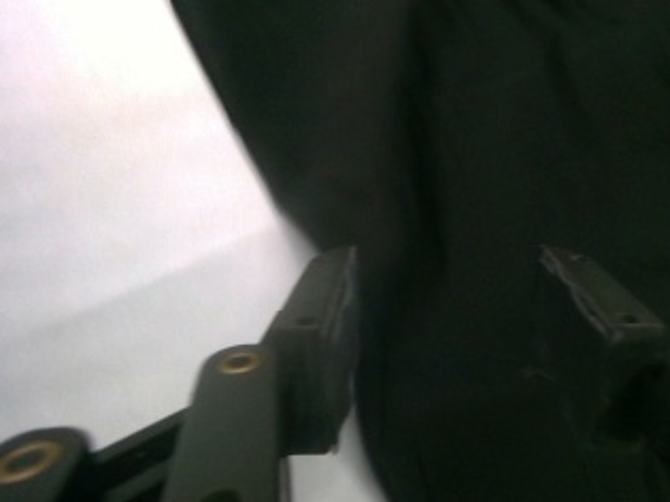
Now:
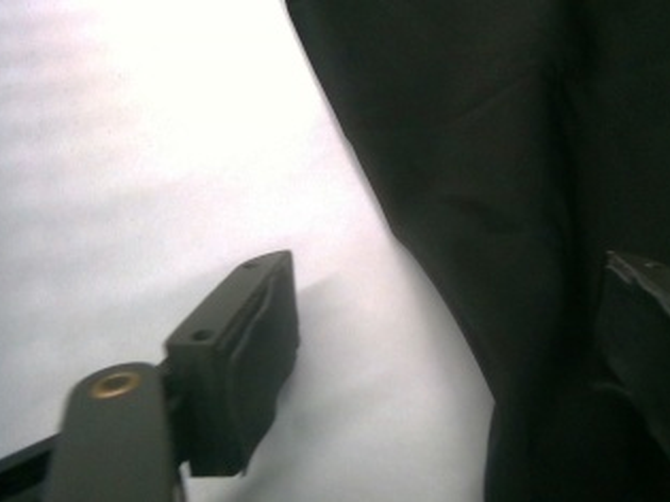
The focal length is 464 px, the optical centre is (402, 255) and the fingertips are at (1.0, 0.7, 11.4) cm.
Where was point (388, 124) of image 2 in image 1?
[269, 116]
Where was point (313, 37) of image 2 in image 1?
[204, 40]
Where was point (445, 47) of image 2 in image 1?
[315, 56]
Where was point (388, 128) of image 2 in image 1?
[269, 120]
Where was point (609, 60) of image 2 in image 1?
[440, 78]
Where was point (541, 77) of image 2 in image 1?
[392, 89]
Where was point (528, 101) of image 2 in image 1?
[380, 106]
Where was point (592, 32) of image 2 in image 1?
[428, 55]
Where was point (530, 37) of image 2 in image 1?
[382, 55]
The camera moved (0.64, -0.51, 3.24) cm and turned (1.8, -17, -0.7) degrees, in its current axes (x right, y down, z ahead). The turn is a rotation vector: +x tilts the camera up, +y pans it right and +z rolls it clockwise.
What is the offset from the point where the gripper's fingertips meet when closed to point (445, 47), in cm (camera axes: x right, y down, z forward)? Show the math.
Match in image 1: (315, 56)
Lens distortion: small
Without the rotation = (315, 56) rotated by (-1.8, 17, 0.7) degrees = (456, 75)
Disparity in y = 75 - 47 = 28 px
Pixels from centre = 75 - 255 = -180 px
Depth = (focal length * move down - pixels from centre * move ahead) / disparity = (464 * (-0.51) - (-180) * 3.24) / 28 = (-236.64 - (-583.2)) / 28 = 346.56 / 28 = 12.4 cm
Right of the camera = (x - centre x) * depth / focal length = (445 - 402) * 12.4 / 464 = 1.1 cm
Down from the camera = (y - centre y) * depth / focal length = (47 - 255) * 12.4 / 464 = -5.6 cm
Offset = (right, down, depth) - fingertips = (1.1, -5.6, 12.4) - (1.0, 0.7, 11.4) = (0.1, -6.3, 1.0) cm
Between the fingers? no
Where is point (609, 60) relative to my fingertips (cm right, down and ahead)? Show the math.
Match in image 1: (440, 78)
Lens distortion: small
Without the rotation = (440, 78) rotated by (-1.8, 17, 0.7) degrees = (587, 84)
Disparity in y = 84 - 60 = 24 px
Pixels from centre = 84 - 255 = -171 px
Depth = (focal length * move down - pixels from centre * move ahead) / disparity = (464 * (-0.51) - (-171) * 3.24) / 24 = (-236.64 - (-554.04)) / 24 = 317.4 / 24 = 13.2 cm
Right of the camera = (x - centre x) * depth / focal length = (609 - 402) * 13.2 / 464 = 5.9 cm
Down from the camera = (y - centre y) * depth / focal length = (60 - 255) * 13.2 / 464 = -5.5 cm
Offset = (right, down, depth) - fingertips = (5.9, -5.5, 13.2) - (1.0, 0.7, 11.4) = (4.9, -6.2, 1.8) cm
Between the fingers? no
